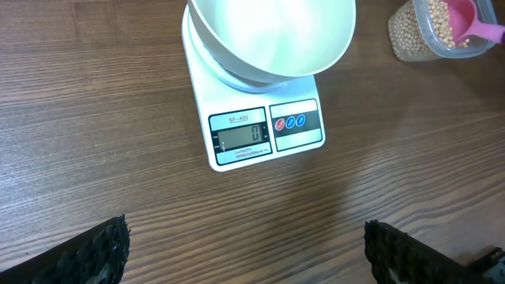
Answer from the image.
Is the scale at column 264, row 129 leftwards compared to the claw? True or false? Don't guess: give 'not visible' if it isn't shown.

False.

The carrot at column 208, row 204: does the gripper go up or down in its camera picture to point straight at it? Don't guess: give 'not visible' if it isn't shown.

not visible

is the gripper right of the bowl at column 268, row 35
True or false? Don't guess: give 'not visible' if it isn't shown.

False.

